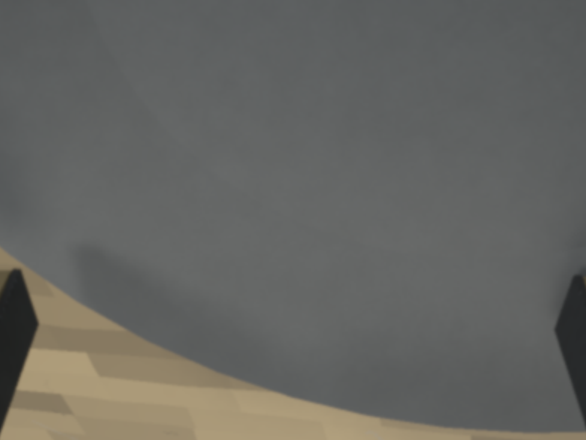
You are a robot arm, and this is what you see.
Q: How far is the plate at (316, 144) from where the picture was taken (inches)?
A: around 4.5 in
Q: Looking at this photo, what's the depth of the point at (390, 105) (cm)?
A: around 10.7 cm
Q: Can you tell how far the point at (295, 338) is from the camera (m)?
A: around 0.141 m
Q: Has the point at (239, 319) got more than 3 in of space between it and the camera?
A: yes
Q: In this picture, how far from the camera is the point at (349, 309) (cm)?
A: around 13.5 cm
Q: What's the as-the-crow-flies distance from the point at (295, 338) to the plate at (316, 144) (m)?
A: around 0.043 m
